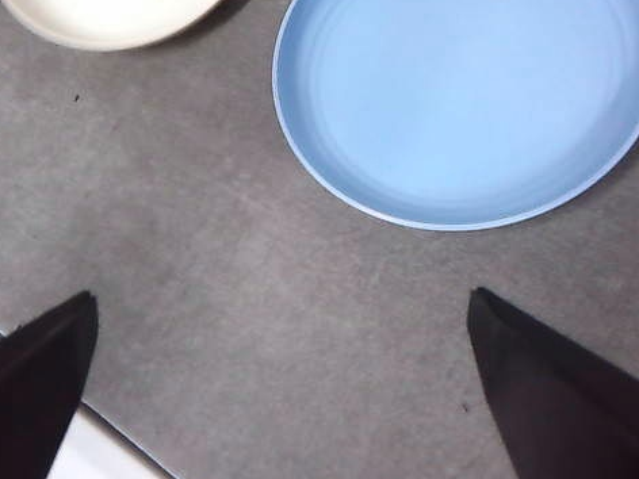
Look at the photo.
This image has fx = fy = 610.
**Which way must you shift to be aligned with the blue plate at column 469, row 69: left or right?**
right

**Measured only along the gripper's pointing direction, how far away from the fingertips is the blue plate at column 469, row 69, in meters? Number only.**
0.230

